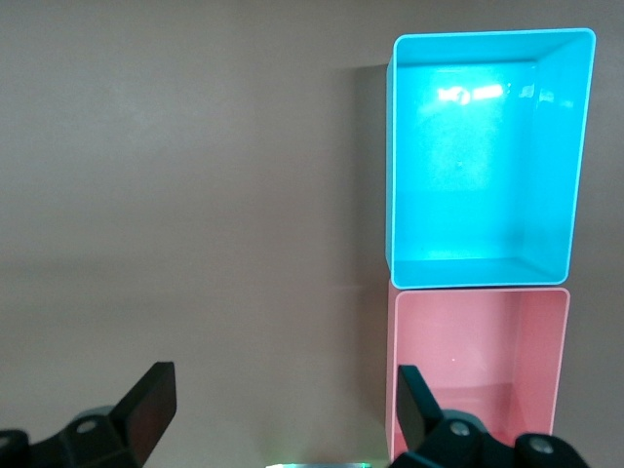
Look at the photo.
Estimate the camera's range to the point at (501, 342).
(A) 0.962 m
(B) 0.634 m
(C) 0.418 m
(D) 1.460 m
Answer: B
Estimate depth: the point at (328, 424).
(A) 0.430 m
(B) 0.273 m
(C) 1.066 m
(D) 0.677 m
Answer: D
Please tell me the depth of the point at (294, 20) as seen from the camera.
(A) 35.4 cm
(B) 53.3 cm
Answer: B
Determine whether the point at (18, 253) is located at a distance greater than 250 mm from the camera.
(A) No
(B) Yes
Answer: B
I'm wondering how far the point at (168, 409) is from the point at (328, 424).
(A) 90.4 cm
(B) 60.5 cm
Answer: B
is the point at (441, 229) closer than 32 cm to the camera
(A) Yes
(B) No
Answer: B
